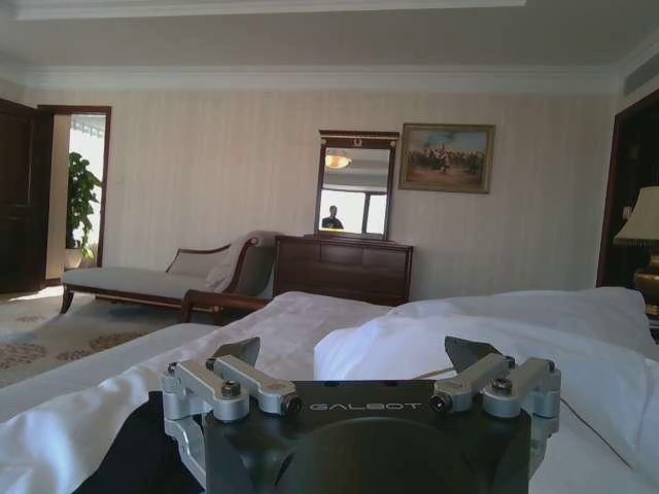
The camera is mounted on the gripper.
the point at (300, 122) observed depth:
12.7 feet
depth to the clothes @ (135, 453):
1.4 feet
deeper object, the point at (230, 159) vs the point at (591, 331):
The point at (230, 159)
